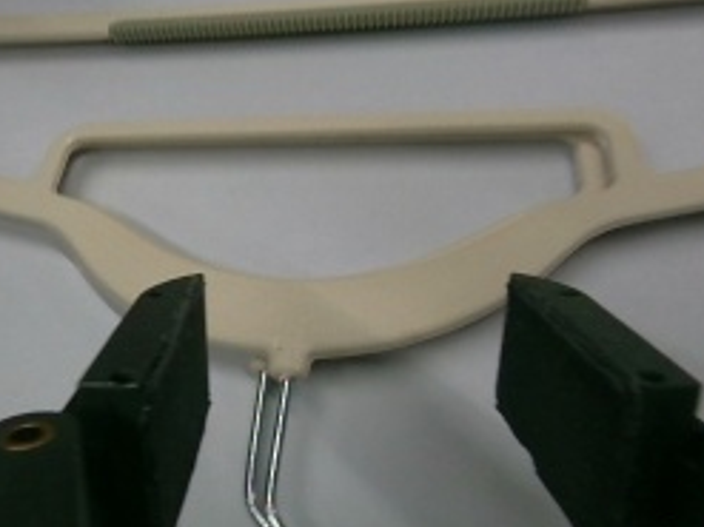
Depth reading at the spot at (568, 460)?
The depth is 82 millimeters.

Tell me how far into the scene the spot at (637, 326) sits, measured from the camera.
That's 136 millimeters.

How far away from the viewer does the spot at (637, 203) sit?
The camera is 150 millimeters from the spot at (637, 203).

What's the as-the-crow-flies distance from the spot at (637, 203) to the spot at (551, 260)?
Best guess: 26 millimeters.

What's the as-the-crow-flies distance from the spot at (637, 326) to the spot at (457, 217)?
I'd say 47 millimeters.

